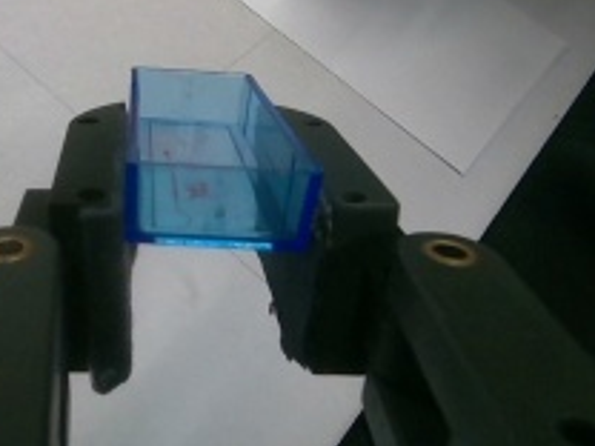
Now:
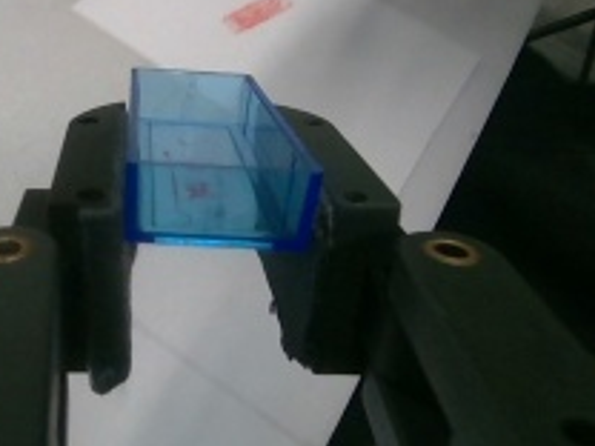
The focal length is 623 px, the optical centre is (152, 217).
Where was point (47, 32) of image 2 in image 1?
out of view
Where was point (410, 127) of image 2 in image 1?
[493, 100]
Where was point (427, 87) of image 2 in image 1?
[513, 66]
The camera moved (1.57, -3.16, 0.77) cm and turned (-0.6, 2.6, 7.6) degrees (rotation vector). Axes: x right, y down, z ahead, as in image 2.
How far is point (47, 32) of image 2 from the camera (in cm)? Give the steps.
In image 1: out of view, so can't triangulate
Depth: about 24.5 cm
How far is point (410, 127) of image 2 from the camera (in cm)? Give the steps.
In image 1: (493, 100)
Lens distortion: small
With the camera's turn undone = (493, 100) rotated by (0.6, -2.6, -7.6) degrees = (440, 55)
Disparity in y = 55 - 127 = -72 px
Pixels from centre = 55 - 217 = -162 px
Depth = (focal length * move down - pixels from centre * move ahead) / disparity = (623 * (-3.16) - (-162) * 0.77) / (-72) = (-1968.68 - (-124.74)) / (-72) = -1843.94 / (-72) = 25.6 cm
